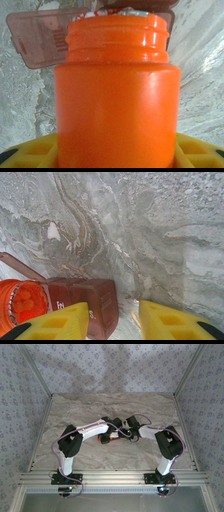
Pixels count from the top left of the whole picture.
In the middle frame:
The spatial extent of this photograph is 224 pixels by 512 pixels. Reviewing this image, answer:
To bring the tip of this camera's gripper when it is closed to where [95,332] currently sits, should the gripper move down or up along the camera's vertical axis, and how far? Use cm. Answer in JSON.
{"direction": "down", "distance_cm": 1.8}

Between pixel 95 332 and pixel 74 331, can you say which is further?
pixel 95 332

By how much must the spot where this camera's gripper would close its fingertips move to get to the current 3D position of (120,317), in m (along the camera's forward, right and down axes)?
(0.015, 0.005, 0.014)

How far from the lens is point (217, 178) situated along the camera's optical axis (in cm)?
6.3

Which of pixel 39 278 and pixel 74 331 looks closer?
pixel 74 331

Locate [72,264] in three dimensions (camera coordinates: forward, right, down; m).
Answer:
(0.130, -0.038, 0.008)

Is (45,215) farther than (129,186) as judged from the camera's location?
Yes

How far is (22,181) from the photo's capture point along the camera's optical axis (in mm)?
154

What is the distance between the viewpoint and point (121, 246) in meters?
0.097

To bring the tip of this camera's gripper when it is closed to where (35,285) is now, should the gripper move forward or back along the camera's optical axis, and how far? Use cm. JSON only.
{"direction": "forward", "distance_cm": 2.4}

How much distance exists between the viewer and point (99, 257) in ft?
0.360

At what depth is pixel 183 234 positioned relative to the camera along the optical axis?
0.074 m

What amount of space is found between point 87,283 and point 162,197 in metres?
0.073

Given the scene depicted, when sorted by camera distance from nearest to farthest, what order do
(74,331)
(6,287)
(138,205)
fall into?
1. (74,331)
2. (138,205)
3. (6,287)

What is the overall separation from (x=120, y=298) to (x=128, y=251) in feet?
0.124

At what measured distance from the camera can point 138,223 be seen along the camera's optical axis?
87 millimetres

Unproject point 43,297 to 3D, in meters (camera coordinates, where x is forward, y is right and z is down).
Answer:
(0.118, -0.060, 0.036)

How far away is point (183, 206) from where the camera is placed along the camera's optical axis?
72mm

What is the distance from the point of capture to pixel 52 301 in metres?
0.116

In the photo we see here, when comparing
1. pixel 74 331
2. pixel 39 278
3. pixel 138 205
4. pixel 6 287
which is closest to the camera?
pixel 74 331

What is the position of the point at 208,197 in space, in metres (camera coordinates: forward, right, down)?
(0.065, 0.046, -0.028)

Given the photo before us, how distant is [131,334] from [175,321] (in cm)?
4.7

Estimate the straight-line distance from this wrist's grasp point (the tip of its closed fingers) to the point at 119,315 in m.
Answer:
0.020

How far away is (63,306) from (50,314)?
3.9cm

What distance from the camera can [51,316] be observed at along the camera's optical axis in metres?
0.071

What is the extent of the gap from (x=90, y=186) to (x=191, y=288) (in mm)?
97

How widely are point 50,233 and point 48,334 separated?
0.352 ft
